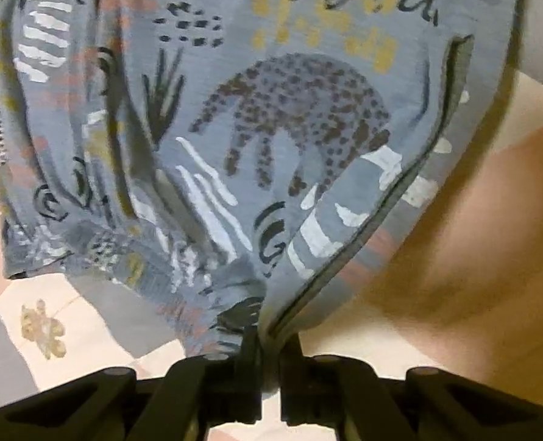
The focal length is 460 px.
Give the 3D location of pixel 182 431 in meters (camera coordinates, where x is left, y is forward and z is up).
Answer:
(0.015, 0.068, -0.035)

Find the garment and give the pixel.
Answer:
[252,112]

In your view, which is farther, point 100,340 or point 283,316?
point 100,340

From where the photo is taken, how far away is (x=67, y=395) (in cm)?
7.9

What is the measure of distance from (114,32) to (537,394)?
10.01 inches

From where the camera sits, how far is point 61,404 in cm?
7.6

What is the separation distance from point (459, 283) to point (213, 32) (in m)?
0.152

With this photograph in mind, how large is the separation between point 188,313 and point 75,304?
104mm

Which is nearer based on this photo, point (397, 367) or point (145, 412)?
point (145, 412)

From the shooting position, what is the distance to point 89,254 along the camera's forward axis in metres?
0.258

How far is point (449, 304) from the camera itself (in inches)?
5.57

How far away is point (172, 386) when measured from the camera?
8.6 centimetres

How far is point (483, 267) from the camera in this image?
0.133 metres

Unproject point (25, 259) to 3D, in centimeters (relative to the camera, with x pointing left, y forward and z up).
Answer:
(19.1, 31.1, -3.0)

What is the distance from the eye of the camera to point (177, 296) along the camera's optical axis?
0.734ft

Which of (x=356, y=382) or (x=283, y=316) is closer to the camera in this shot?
(x=356, y=382)

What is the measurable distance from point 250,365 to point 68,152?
0.674ft

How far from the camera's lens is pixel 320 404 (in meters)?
0.094
